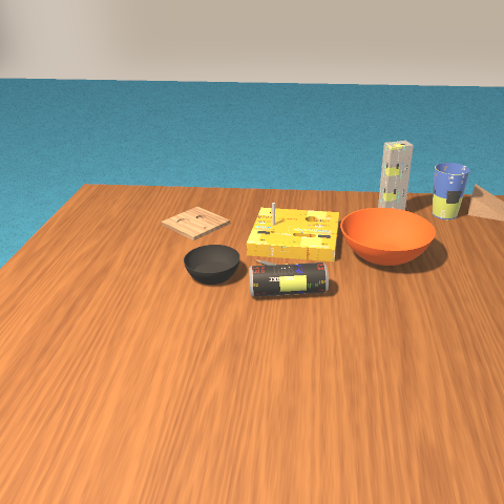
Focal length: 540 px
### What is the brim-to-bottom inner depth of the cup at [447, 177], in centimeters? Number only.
10

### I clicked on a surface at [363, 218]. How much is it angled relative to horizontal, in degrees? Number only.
65

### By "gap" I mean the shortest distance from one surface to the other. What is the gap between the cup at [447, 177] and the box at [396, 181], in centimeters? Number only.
6

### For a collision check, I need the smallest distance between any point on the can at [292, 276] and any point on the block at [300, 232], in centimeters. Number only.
7

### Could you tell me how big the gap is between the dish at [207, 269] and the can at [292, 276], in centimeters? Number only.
3

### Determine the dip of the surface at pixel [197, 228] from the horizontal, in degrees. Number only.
2

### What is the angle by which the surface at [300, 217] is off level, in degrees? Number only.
1

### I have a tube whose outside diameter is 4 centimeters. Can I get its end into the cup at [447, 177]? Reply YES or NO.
YES

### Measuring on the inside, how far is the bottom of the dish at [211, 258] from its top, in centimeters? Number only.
3

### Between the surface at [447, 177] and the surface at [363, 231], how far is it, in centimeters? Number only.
22

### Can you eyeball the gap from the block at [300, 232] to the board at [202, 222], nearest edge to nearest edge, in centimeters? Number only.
6

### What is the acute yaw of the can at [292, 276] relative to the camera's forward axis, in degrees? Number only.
88

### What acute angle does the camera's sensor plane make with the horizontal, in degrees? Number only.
60

